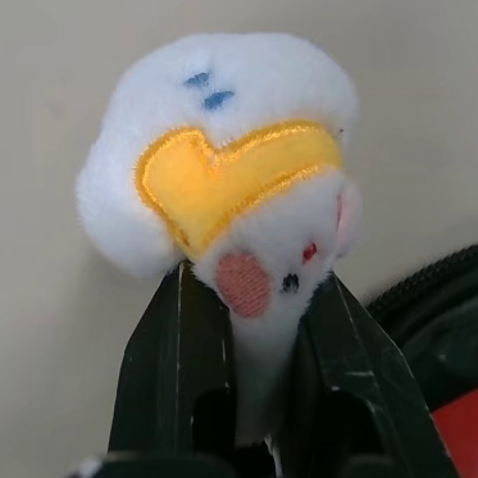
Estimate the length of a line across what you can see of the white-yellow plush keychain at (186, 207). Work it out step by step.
Real size ≈ 4.4 cm
Edges: (84, 166), (332, 266)
Apparent size = sqrt((332 - 84)^2 + (266 - 166)^2) = 267 px
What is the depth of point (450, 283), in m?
0.111
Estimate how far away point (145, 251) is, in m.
0.079
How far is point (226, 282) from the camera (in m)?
0.069
